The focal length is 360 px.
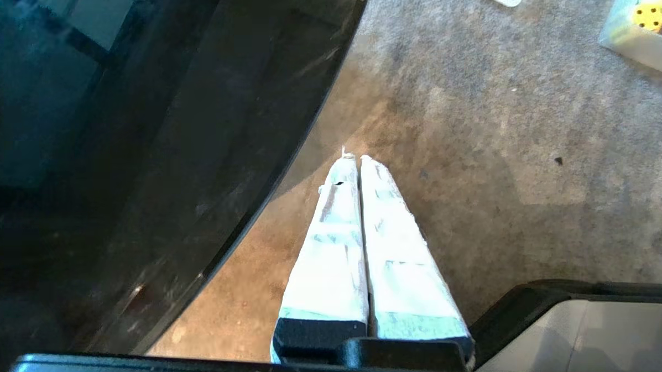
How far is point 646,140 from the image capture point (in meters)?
0.62

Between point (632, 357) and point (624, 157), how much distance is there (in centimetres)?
36.2

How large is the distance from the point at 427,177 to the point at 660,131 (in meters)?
0.41

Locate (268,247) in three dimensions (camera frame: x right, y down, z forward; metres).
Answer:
(-0.106, 0.104, 0.601)

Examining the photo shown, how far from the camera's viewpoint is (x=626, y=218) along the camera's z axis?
23.87 inches

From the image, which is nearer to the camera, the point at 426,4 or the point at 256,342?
the point at 256,342

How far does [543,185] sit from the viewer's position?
2.001 ft

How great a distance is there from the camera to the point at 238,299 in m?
0.59

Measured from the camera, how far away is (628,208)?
60.7cm

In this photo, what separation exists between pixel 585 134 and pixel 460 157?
218mm

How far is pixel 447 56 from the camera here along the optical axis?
62.6 centimetres

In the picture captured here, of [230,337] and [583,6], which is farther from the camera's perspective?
[583,6]

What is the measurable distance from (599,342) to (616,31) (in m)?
0.50

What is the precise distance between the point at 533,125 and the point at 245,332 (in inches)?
23.67

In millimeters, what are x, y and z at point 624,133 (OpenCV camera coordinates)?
(500, -90, 617)

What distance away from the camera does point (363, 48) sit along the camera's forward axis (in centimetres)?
62.7

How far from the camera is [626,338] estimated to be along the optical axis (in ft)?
1.29

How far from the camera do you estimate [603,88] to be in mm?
622

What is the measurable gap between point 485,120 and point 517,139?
64 millimetres

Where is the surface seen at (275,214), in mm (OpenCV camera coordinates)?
(-95, 49, 605)
